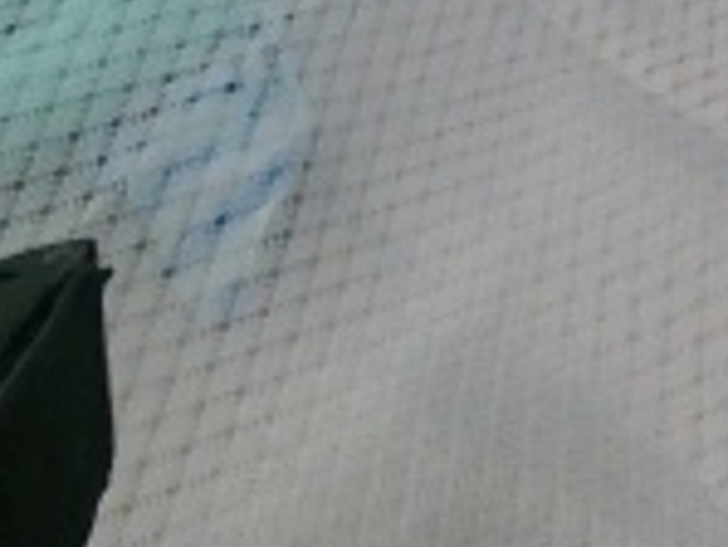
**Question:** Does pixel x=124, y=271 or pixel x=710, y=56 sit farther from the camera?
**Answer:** Pixel x=710, y=56

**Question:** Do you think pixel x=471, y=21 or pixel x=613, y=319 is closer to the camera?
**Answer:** Pixel x=613, y=319

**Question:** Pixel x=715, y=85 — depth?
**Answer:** Approximately 23.0 cm

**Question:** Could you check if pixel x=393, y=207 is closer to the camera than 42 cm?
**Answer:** Yes

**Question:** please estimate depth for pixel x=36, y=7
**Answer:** Approximately 20.7 cm

